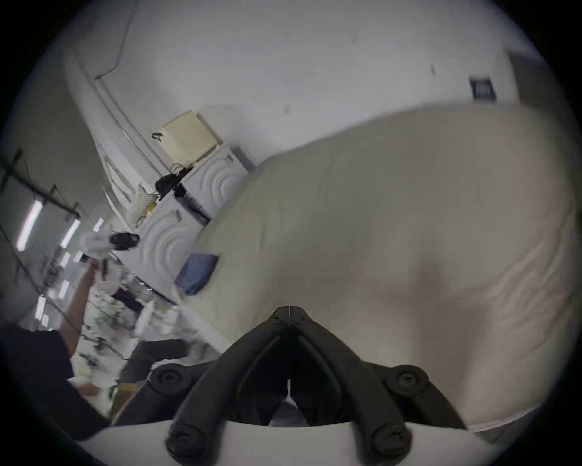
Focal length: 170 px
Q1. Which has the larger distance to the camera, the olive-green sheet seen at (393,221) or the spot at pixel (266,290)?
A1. the spot at pixel (266,290)

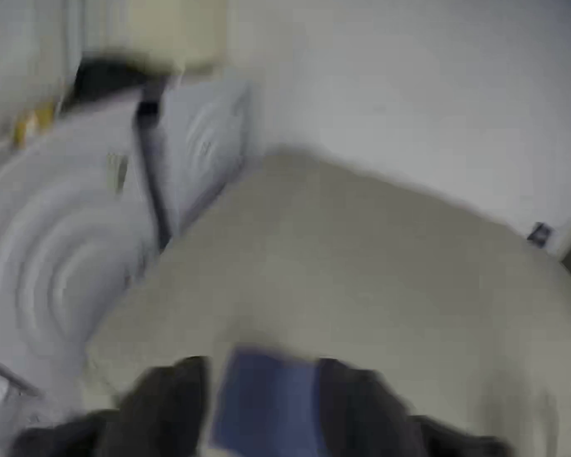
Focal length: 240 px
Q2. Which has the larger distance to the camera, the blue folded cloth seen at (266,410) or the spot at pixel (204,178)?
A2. the spot at pixel (204,178)

